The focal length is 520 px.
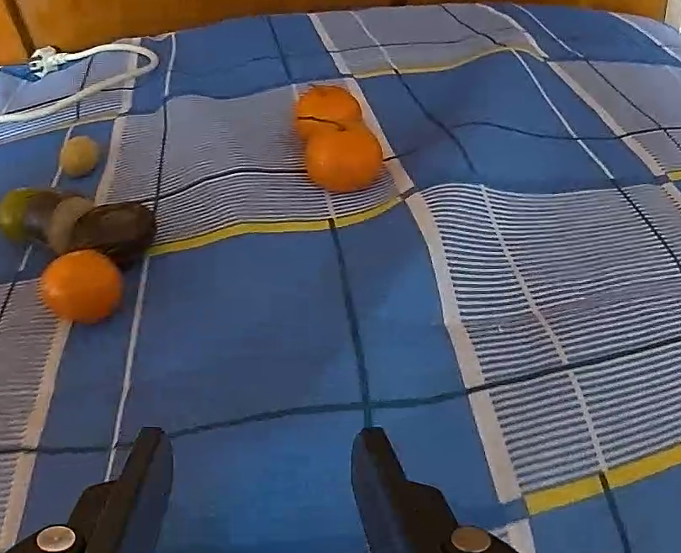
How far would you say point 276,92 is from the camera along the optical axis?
0.350m

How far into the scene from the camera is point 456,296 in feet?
0.680

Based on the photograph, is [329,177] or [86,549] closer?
[86,549]

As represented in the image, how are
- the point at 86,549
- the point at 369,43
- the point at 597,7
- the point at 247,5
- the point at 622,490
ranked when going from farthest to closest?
the point at 597,7 > the point at 247,5 > the point at 369,43 > the point at 622,490 > the point at 86,549

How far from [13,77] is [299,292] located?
0.428m

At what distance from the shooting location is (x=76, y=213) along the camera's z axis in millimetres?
238

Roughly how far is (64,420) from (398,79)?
308 mm

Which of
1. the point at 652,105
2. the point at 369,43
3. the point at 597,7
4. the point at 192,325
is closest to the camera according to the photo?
the point at 192,325

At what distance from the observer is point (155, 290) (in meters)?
0.226

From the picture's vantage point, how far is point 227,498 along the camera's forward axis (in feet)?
0.498

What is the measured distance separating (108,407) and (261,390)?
62 millimetres

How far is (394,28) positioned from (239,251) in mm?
296

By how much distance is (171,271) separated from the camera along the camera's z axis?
0.770 ft

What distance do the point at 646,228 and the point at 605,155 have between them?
0.067 m

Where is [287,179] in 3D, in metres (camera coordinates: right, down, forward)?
(-0.029, -0.053, 0.280)

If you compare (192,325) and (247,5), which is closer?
(192,325)

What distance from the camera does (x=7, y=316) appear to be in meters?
0.220

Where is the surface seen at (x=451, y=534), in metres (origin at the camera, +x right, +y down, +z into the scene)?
(0.021, 0.045, 0.082)

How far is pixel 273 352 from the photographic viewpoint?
0.195 m

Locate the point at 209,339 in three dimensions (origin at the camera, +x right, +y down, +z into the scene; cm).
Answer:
(-5.3, 2.6, 20.3)

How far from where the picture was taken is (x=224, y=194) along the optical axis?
0.272m

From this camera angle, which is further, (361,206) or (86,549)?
(361,206)

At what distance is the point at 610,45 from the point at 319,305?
40.3cm
